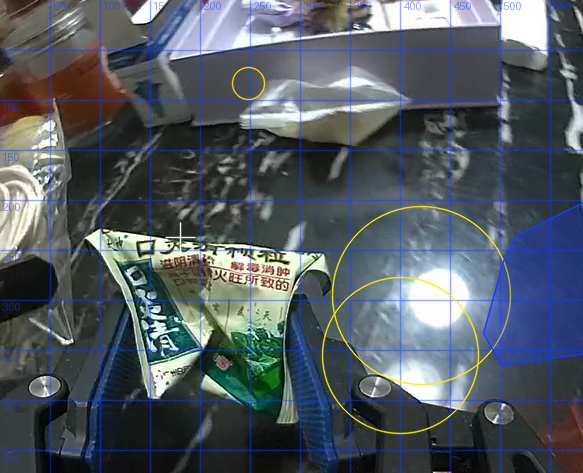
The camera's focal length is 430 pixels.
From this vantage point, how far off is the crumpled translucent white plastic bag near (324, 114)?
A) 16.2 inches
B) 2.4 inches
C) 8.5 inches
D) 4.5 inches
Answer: C
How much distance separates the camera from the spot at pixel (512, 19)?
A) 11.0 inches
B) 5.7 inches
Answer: A
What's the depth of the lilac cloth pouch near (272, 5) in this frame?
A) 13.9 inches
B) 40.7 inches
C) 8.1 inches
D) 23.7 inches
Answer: A
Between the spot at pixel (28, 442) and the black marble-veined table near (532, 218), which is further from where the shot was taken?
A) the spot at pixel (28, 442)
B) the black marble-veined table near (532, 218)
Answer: B
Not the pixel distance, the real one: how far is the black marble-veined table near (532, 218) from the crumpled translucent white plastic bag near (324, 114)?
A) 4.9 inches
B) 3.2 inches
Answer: A
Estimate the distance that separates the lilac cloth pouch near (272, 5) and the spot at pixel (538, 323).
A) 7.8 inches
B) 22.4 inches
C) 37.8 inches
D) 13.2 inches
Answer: D
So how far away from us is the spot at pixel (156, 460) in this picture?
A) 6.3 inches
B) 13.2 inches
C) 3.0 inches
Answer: A
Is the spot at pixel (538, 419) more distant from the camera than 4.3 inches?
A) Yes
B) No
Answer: A
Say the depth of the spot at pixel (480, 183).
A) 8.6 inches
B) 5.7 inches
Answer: A
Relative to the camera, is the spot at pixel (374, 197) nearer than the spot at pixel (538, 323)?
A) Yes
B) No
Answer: B
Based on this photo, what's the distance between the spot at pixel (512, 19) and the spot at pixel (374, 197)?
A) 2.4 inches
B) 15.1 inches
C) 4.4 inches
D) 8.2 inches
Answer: D
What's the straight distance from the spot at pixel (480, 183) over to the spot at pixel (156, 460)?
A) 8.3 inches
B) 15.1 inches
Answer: A
